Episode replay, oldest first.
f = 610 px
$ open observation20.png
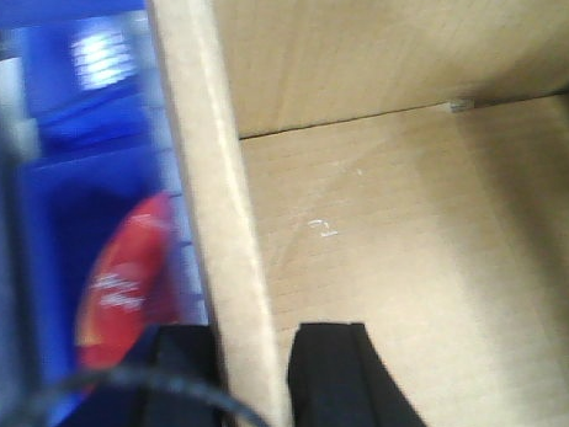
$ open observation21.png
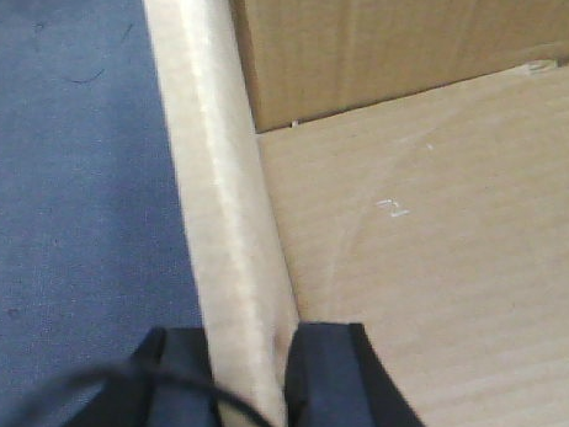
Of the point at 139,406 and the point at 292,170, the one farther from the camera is the point at 292,170.
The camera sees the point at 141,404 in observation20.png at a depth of 8.3 cm.
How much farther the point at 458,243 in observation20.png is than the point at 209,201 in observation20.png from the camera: 23.2 cm.
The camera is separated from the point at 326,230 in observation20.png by 32.0 cm.
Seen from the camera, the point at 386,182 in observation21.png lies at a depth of 31.6 cm.
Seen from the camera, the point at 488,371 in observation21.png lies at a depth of 27.9 cm.
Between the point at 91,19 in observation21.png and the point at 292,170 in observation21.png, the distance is 46.8 cm.
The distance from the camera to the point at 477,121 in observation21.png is 33.0 cm.
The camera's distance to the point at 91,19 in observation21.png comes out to 68.2 cm.
